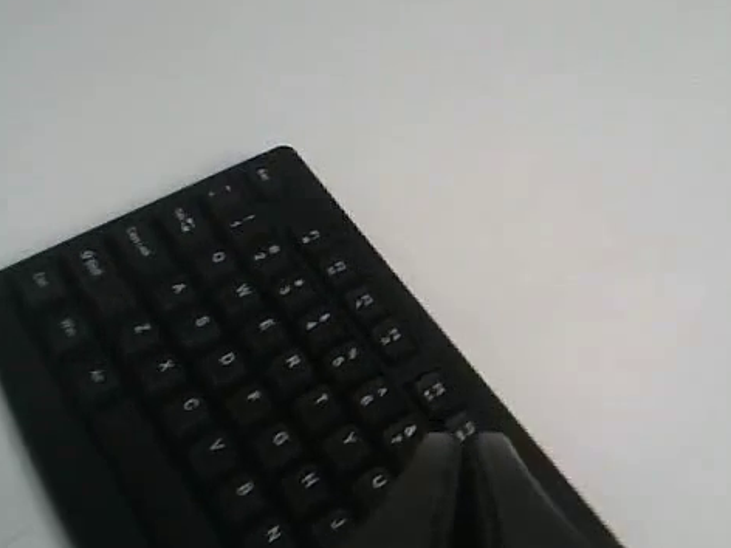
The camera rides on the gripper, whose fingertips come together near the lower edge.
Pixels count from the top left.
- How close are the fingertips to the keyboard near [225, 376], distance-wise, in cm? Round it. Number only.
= 17
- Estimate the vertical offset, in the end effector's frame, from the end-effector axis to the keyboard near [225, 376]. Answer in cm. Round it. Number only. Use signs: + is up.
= -4
